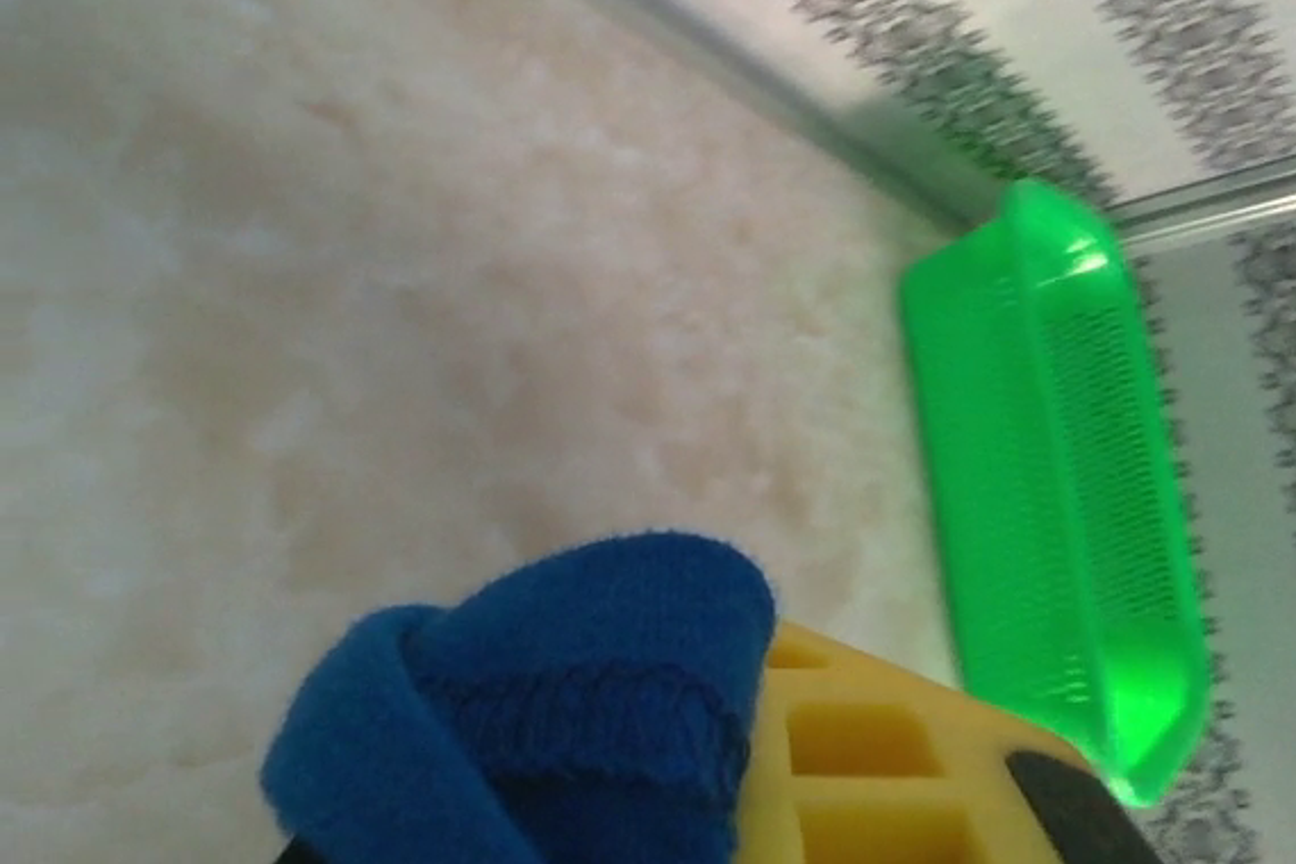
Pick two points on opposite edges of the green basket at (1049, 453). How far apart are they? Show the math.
Real span ≈ 32.1 cm
Edge pixels: (1006, 199), (1101, 766)
Apparent span = √((1101 − 1006)² + (766 − 199)²) = 575 px
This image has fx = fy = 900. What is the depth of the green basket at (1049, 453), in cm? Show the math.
Depth = focal length × real span / apparent span = 900 × 32.1 / 575 = 50.2 cm
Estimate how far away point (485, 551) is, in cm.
31.2
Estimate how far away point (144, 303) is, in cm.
24.4
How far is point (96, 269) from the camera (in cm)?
23.6
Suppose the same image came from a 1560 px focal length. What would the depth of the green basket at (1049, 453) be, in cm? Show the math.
Depth = focal length × real span / apparent span = 1560 × 32.1 / 575 = 87.1 cm
